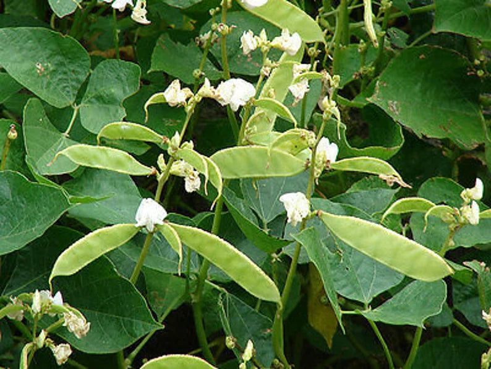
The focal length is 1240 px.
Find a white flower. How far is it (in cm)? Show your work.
Location: (234, 93)
Opposite edges: (215, 96), (255, 90)
Size in pixels = sqrt((255 - 215)^2 + (96 - 90)^2) = 40 px
Actual size ≈ 2.1 cm
Distance = focal length * actual size / size in pixels = 1240 * 2.1 / 40 = 65.1 cm
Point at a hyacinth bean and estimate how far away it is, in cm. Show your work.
Location: (387, 247)
Opposite edges: (318, 214), (448, 275)
Size in pixels = sqrt((448 - 318)^2 + (275 - 214)^2) = 144 px
Actual size ≈ 7.1 cm
Distance = focal length * actual size / size in pixels = 1240 * 7.1 / 144 = 61.1 cm
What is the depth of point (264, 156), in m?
0.65
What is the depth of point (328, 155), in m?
0.66
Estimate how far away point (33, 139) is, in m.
0.74
